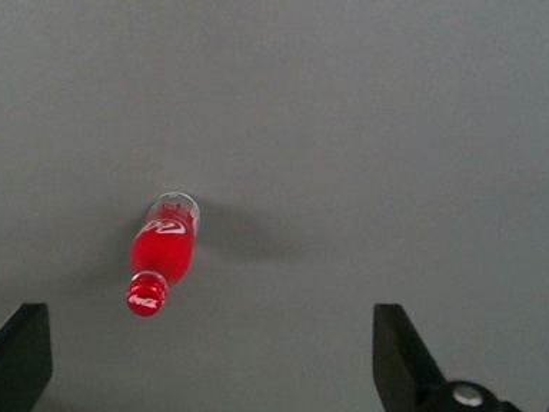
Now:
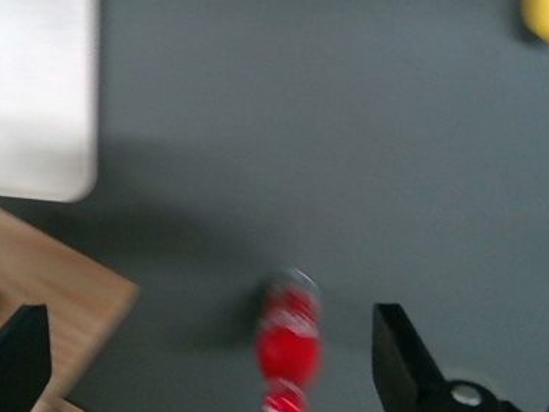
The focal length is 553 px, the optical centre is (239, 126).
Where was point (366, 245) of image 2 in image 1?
[235, 152]
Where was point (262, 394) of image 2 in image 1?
[168, 320]
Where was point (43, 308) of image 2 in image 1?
on the gripper
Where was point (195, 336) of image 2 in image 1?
[91, 277]
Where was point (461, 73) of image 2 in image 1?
out of view
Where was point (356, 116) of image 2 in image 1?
[199, 28]
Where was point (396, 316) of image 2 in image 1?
on the gripper
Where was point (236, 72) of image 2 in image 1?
[77, 6]
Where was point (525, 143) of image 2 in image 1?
[360, 27]
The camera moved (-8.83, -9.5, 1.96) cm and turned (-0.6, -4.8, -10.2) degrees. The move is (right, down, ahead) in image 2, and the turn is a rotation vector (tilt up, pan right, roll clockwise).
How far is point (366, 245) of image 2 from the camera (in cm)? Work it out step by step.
Same point in image 1: (235, 152)
Lens distortion: small
Corrected for the turn = (235, 152) rotated by (0.6, 4.8, 10.2) degrees = (277, 149)
Shift in y = 149 - 245 = -96 px
Pixels from centre = 149 - 126 = 23 px
Depth = (focal length · move down - pixels from centre · move ahead) / shift = (553 · (-9.5) - 23 · 1.96) / (-96) = (-5253.5 - 45.08) / (-96) = -5298.58 / (-96) = 55.2 cm
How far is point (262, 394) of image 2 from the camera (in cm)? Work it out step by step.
Same point in image 1: (168, 320)
Lens distortion: small
Corrected for the turn = (168, 320) rotated by (0.6, 4.8, 10.2) degrees = (182, 300)
Shift in y = 300 - 394 = -94 px
Pixels from centre = 300 - 126 = 174 px
Depth = (focal length · move down - pixels from centre · move ahead) / shift = (553 · (-9.5) - 174 · 1.96) / (-94) = (-5253.5 - 341.04) / (-94) = -5594.54 / (-94) = 59.5 cm
